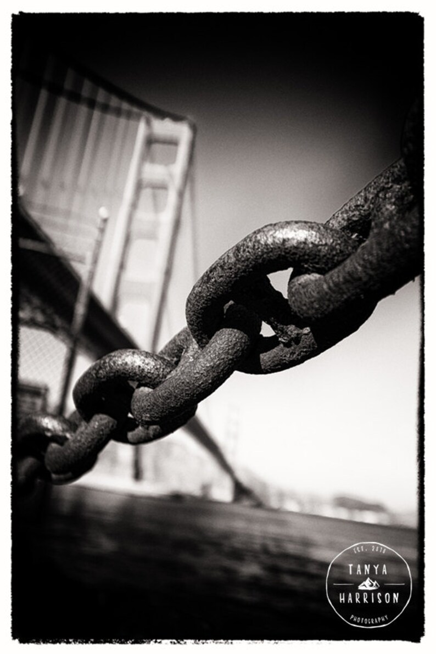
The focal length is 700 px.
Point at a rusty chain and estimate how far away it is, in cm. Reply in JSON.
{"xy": [239, 315], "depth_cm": 93.2}
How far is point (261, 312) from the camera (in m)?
0.93
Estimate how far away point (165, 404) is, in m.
0.99
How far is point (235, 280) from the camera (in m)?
0.89
